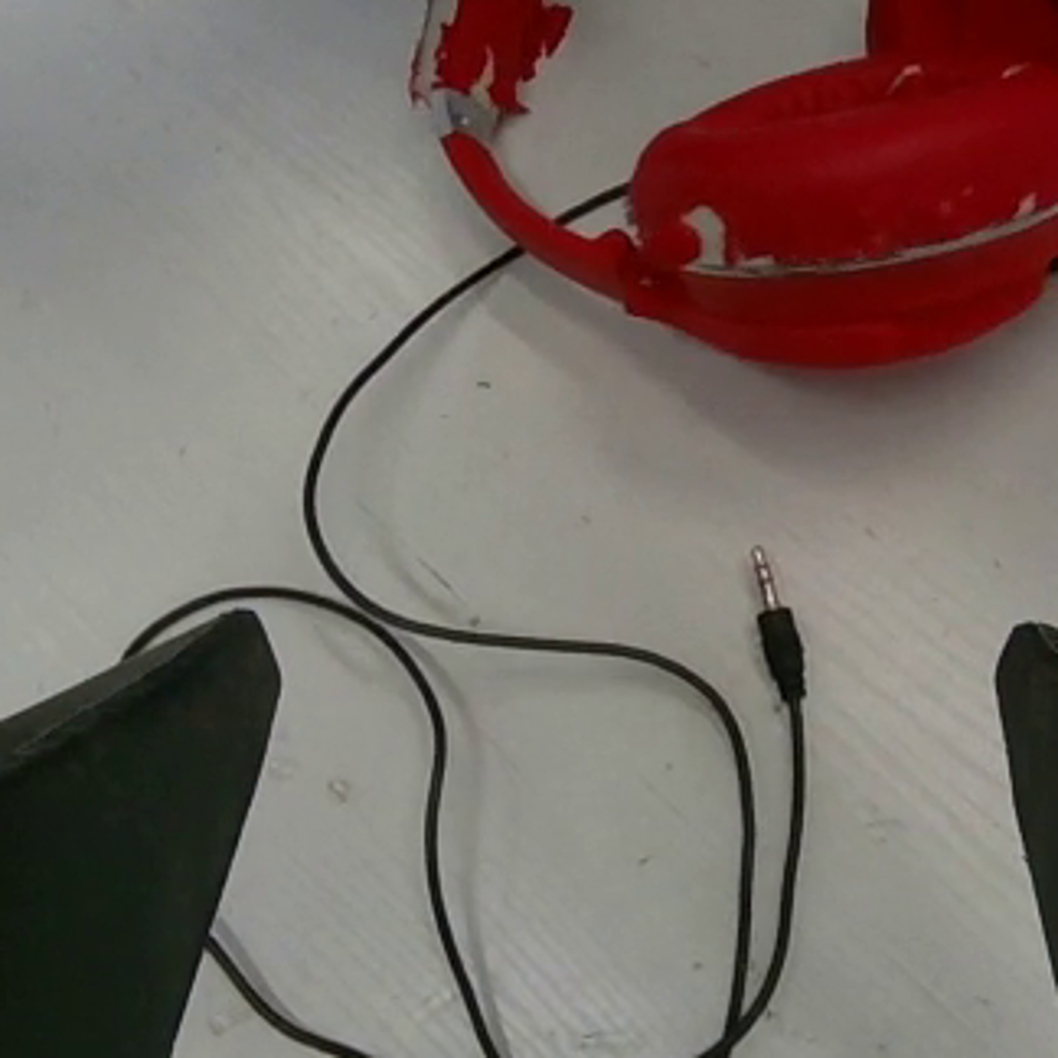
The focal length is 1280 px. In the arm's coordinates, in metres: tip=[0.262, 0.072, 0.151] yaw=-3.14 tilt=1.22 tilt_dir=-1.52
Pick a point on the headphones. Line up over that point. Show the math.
Headphones: pixel (948, 102)
Going straight down, the gripper lands at: (729, 793)
Error right in the image ≈ 0.046 m
Error up in the image ≈ 0.111 m
Image right, in the arm's axes = (cos(yaw), sin(yaw)) = (cos(-3.14), sin(-3.14)) = (-1.000, -0.002)
Image up, in the arm's axes = (-sin(yaw), cos(yaw)) = (0.002, -1.000)
Move = error right × image right + error up × image up = 0.046 × (-1.000, -0.002) + 0.111 × (0.002, -1.000) = (-0.046, -0.111) m
New position = tip + move = (0.262, 0.072) + (-0.046, -0.111) = (0.216, -0.039) m
Length of the move = √((-0.046)² + (-0.111)²) = 0.120 m
Lined up before the move (within 0.02 m)? 0.120 ≥ 0.02, so no
